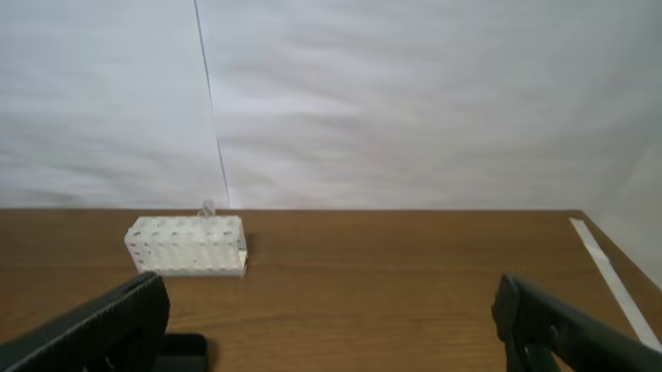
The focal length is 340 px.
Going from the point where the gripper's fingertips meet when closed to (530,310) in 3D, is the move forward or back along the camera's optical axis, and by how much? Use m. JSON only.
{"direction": "back", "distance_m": 0.019}

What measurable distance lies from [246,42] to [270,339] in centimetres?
46.2

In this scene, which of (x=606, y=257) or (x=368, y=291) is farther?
(x=606, y=257)

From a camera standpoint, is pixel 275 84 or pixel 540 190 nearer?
pixel 275 84

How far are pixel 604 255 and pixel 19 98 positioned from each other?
1.096 meters

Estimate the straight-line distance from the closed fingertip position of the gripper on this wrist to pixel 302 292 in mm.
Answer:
477

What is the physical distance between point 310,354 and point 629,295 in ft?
1.737

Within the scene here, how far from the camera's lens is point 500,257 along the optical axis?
0.621 metres

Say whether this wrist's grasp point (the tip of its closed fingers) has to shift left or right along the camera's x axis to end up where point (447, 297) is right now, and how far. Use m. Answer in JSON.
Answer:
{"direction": "right", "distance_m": 0.192}

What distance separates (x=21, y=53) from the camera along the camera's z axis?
21.67 inches

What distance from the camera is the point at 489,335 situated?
493 mm

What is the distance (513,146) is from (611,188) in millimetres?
254

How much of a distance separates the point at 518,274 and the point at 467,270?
0.292 feet

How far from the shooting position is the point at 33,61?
1.832 ft

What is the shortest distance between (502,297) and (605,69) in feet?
2.185

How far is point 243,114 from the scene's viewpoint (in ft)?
2.033

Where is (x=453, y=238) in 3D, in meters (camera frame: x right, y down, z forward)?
(0.243, 0.096, 0.662)

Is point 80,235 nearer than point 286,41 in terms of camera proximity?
No

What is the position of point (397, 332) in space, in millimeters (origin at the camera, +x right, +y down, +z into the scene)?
(101, 210, 497)

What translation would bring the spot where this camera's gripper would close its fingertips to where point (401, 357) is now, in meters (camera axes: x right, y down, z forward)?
(0.100, 0.201, 0.366)

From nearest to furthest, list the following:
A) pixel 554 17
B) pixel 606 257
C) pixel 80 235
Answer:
pixel 554 17, pixel 606 257, pixel 80 235

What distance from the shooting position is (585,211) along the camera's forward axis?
731 millimetres

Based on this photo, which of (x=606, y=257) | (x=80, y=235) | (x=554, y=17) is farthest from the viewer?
(x=80, y=235)

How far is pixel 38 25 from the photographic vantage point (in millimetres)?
527

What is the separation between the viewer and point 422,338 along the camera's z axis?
0.489 metres

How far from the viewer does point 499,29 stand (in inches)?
20.75

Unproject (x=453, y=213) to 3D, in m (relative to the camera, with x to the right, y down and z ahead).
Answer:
(0.267, 0.052, 0.727)
